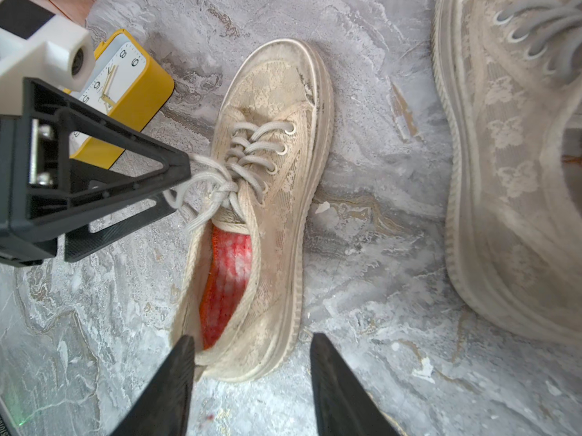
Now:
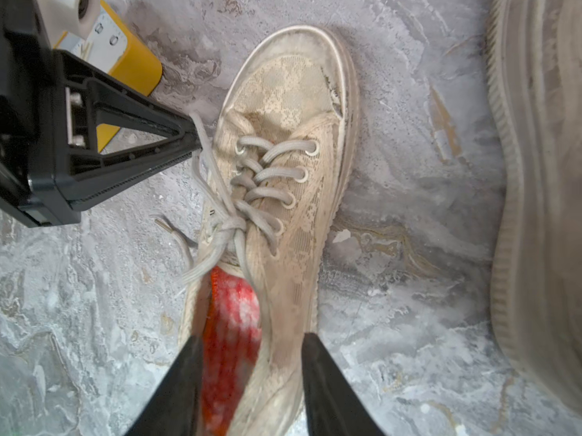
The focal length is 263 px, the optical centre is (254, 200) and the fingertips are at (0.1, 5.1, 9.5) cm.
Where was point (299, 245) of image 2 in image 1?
[281, 202]
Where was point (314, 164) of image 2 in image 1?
[292, 141]
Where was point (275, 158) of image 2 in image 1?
[261, 136]
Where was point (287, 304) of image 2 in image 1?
[271, 244]
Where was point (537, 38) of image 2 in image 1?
[457, 36]
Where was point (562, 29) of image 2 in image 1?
[472, 28]
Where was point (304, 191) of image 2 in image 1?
[284, 161]
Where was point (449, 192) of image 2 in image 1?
[409, 165]
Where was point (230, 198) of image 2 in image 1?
[226, 167]
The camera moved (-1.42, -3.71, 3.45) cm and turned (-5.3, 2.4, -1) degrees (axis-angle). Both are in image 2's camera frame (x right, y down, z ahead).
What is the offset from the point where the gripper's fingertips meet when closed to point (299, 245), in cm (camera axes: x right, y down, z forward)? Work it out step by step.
Match in image 1: (281, 202)
Lens distortion: small
Corrected for the turn = (281, 202) rotated by (5.3, -2.4, 1) degrees = (270, 178)
Parallax in y = 178 − 245 = -67 px
Pixels from centre = 178 − 200 = -22 px
Depth = (focal length × move down − pixels from centre × move ahead) ÷ parallax = (263 × (-3.71) − (-22) × 3.45) ÷ (-67) = (-975.73 − (-75.9)) ÷ (-67) = -899.83 ÷ (-67) = 13.4 cm
Right of the camera ≈ 2.3 cm
Down from the camera ≈ 2.1 cm
From the fingertips = (right, down, depth) − fingertips = (2.3, 2.1, 13.4) − (0.1, 5.1, 9.5) = (2.2, -3.0, 3.9) cm
Is that point where the fingertips would close? no
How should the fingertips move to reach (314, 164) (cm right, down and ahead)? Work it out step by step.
Match in image 1: (292, 141)
Lens distortion: small
Corrected for the turn = (292, 141) rotated by (5.3, -2.4, 1) degrees = (283, 116)
Parallax in y = 116 − 164 = -48 px
Pixels from centre = 116 − 200 = -84 px
Depth = (focal length × move down − pixels from centre × move ahead) ÷ parallax = (263 × (-3.71) − (-84) × 3.45) ÷ (-48) = (-975.73 − (-289.8)) ÷ (-48) = -685.93 ÷ (-48) = 14.3 cm
Right of the camera ≈ 3.3 cm
Down from the camera ≈ -1.8 cm
From the fingertips = (right, down, depth) − fingertips = (3.3, -1.8, 14.3) − (0.1, 5.1, 9.5) = (3.2, -6.9, 4.8) cm
Is that point where the fingertips would close? no
